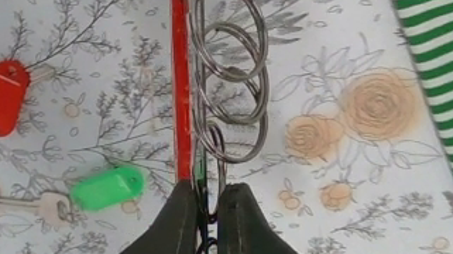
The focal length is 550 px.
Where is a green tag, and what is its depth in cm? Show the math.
Location: (115, 186)
Edge pixels: (73, 200), (143, 177)
Size in pixels = sqrt((143 - 73)^2 + (200 - 177)^2) = 74 px
True size ≈ 4.7 cm
Distance from the camera = focal length * true size / size in pixels = 550 * 4.7 / 74 = 34.9 cm
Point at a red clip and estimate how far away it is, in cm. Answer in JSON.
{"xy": [9, 85], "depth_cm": 32.1}
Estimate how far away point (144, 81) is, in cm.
31.3
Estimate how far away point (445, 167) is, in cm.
30.0
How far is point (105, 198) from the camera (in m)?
0.337
